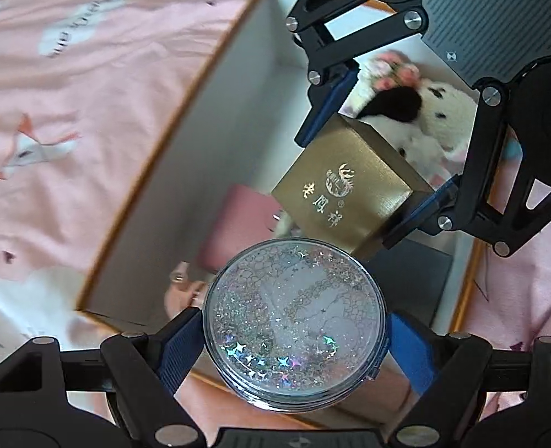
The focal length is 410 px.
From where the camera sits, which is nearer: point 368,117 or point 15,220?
point 368,117

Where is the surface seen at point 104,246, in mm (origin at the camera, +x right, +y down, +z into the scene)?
(-106, 14, 239)

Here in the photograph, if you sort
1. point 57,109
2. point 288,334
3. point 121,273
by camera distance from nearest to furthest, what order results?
point 288,334 < point 121,273 < point 57,109

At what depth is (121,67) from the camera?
43.0 cm

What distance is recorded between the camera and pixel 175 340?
0.392ft

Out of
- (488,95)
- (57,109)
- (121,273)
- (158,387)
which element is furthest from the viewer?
(57,109)

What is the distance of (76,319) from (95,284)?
88mm

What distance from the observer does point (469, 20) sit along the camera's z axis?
0.113 meters

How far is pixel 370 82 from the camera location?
31.6cm

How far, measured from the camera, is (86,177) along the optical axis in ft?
1.130

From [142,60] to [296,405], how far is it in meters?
0.402

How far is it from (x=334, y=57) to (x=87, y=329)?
277mm

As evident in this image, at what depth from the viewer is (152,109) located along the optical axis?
0.373 m

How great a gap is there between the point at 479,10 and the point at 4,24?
807 millimetres

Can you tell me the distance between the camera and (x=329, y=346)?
5.61 inches

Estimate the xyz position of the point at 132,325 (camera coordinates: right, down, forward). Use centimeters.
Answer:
(-10.0, 7.0, 26.9)

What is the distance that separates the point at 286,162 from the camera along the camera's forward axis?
36.6cm

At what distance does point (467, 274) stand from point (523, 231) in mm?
89

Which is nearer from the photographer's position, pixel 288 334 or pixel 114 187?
pixel 288 334

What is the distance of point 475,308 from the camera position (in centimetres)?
25.7

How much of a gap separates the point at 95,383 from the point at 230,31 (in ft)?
0.879

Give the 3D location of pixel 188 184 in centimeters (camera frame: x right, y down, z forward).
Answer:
(-6.7, -3.0, 31.3)

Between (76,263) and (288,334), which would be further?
(76,263)
